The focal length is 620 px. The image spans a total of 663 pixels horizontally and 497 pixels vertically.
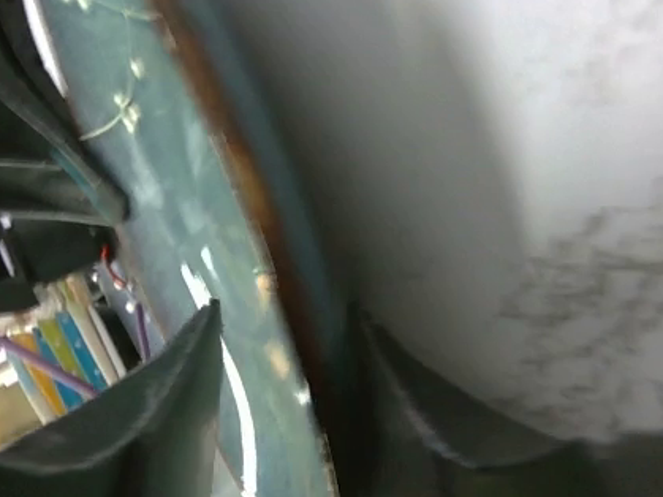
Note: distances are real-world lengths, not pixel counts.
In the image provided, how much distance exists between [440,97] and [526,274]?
2.9cm

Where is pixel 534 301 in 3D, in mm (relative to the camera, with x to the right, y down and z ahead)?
(30, 8, 94)

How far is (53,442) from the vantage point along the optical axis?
71 mm

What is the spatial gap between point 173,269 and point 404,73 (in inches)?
6.56

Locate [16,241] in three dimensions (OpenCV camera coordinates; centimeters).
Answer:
(-22.7, -0.5, 43.0)

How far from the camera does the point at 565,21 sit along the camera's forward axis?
2.69 inches

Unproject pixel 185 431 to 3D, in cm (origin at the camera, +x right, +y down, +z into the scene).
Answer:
(-2.3, 2.9, 9.7)

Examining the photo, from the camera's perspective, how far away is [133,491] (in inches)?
2.62

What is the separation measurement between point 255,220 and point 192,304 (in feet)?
0.41

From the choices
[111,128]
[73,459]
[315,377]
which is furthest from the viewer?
[111,128]

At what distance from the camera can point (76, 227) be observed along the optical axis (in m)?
0.44

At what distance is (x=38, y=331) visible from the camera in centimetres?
76.3

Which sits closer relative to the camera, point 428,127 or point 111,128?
point 428,127

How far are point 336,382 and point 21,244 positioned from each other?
0.38m

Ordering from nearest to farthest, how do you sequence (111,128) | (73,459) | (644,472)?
(644,472) < (73,459) < (111,128)

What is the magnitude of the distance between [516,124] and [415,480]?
0.151 ft

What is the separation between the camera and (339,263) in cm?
14.6

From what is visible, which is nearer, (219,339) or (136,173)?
(219,339)

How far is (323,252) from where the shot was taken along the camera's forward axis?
0.15m

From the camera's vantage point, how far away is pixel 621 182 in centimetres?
7.2

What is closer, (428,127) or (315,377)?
(428,127)

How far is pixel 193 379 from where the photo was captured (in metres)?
0.10

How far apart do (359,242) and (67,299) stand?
0.75 meters
